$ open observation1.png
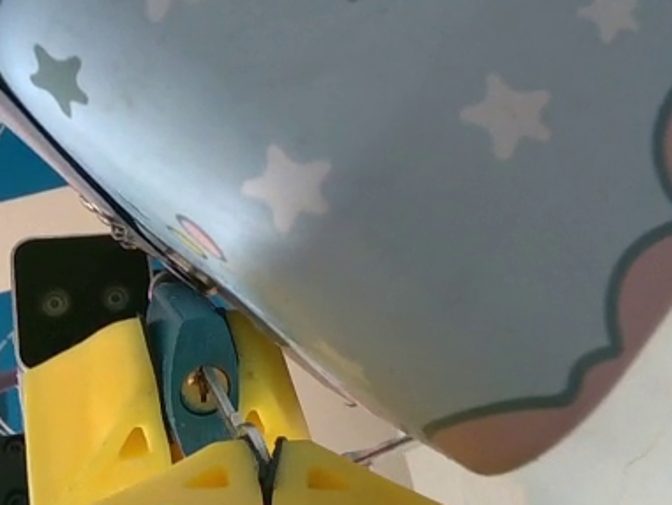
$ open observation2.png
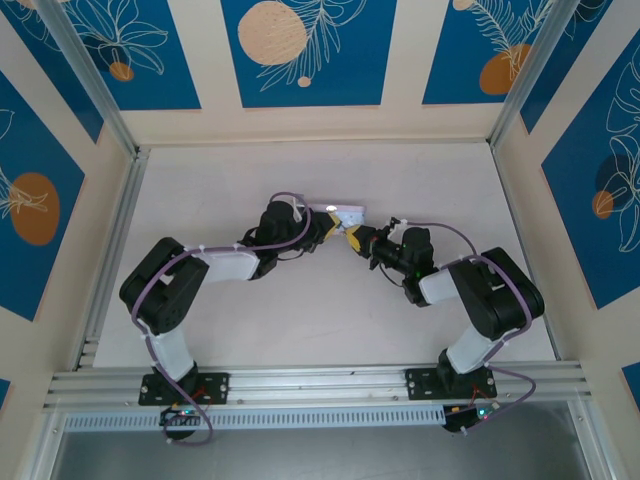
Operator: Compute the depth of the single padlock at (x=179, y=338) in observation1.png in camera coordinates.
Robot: ~4 in
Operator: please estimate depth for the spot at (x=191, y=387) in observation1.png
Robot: ~4 in
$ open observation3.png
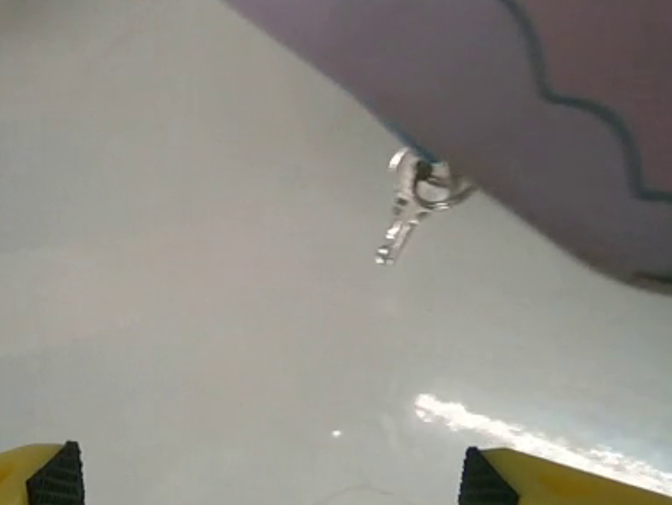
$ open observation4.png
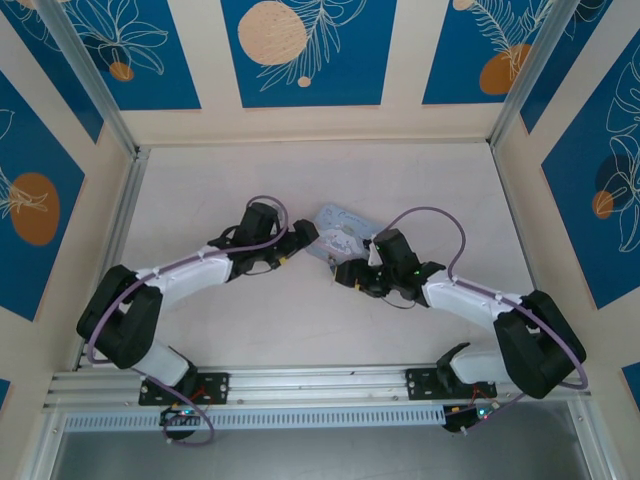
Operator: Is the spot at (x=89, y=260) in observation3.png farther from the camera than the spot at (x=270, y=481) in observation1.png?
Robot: Yes
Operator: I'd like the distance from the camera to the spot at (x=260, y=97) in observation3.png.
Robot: ~7 in
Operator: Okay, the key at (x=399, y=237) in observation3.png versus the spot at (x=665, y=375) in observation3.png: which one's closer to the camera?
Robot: The spot at (x=665, y=375) in observation3.png
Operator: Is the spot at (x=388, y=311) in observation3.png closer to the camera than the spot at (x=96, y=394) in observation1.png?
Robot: No
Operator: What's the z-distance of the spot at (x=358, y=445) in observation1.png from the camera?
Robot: ~30 in
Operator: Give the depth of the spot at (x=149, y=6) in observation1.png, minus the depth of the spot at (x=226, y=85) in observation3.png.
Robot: -5 in
